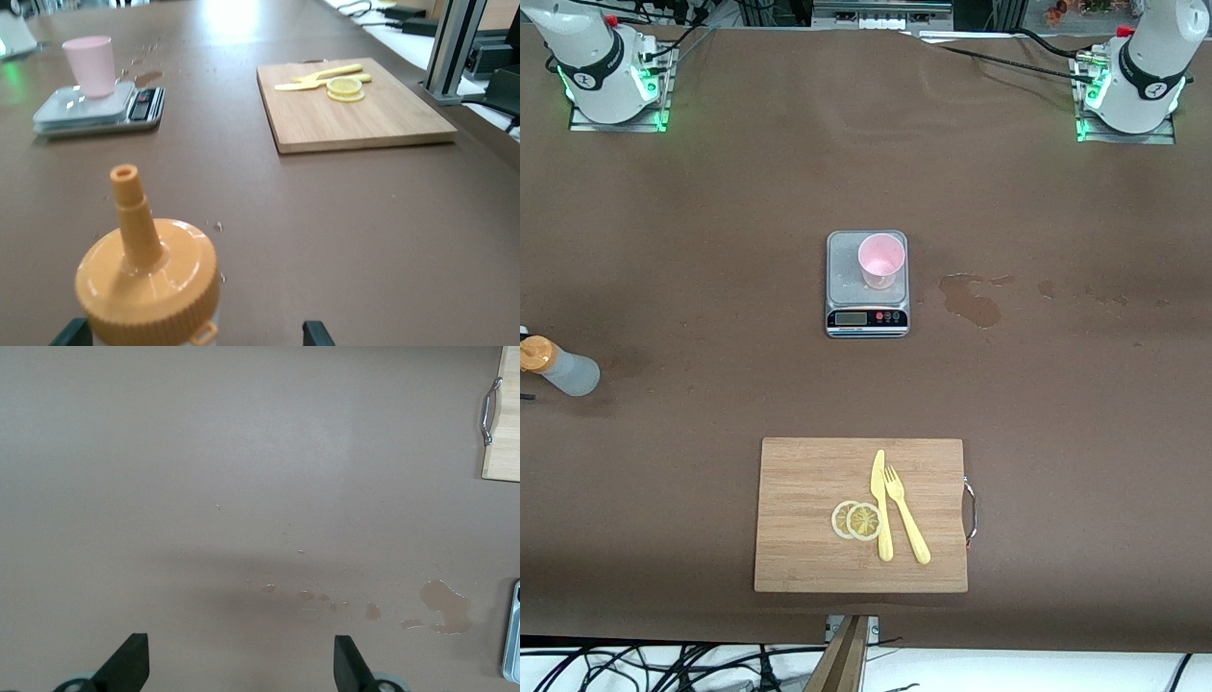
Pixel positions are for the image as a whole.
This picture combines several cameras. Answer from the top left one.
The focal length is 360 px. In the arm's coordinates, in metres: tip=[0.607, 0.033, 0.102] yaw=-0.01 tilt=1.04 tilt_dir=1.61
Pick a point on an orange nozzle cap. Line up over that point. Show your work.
Orange nozzle cap: at (149, 284)
Spot straight below the gripper: (200, 327)
Error right in the picture ≈ -0.011 m
Error up in the picture ≈ -0.014 m (measured parallel to the ground, though from here the point appears above the landing spot)
Picture right, in the arm's axes = (cos(yaw), sin(yaw)) = (cos(-0.01), sin(-0.01)) = (1.000, -0.010)
Picture up, in the arm's axes = (-sin(yaw), cos(yaw)) = (0.010, 1.000)
Move = error right * picture right + error up * picture up = -0.011 * (1.000, -0.010) + (-0.014) * (0.010, 1.000) = (-0.011, -0.014) m
New position = tip + move = (0.607, 0.033) + (-0.011, -0.014) = (0.596, 0.019) m
Length of the move = sqrt((-0.011)^2 + (-0.014)^2) = 0.018 m
Lined up already (within 0.02 m)? 0.018 < 0.02, so yes
